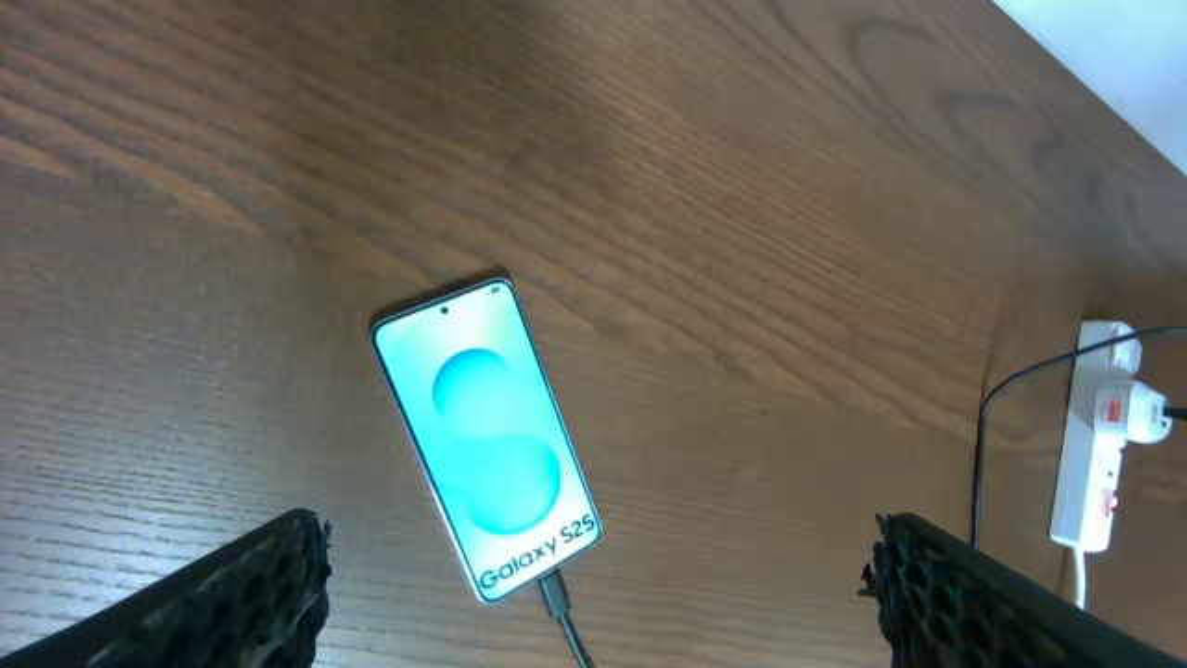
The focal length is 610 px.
[request] What's the phone's width?
1: 249 millimetres 2: 131 millimetres 3: 36 millimetres 4: 69 millimetres
[reply] 4: 69 millimetres
[request] Along whichever side is longest, how long is the phone?
1: 314 millimetres 2: 144 millimetres 3: 1483 millimetres 4: 682 millimetres
[reply] 2: 144 millimetres
